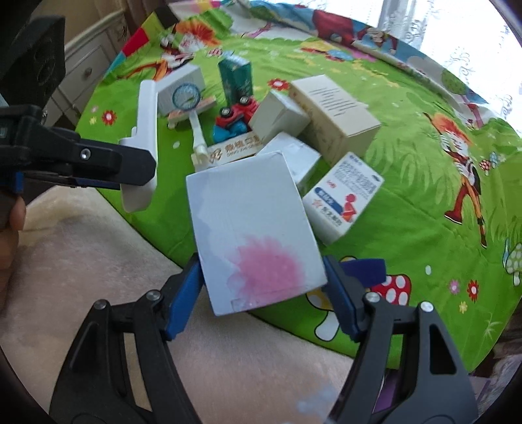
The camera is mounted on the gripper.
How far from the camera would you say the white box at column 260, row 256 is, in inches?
4 in.
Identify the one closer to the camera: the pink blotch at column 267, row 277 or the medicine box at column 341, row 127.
The pink blotch.
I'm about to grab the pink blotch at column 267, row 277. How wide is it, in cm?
4 cm.
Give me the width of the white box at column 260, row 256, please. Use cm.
6 cm.
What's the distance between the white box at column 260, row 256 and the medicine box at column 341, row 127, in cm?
13 cm.
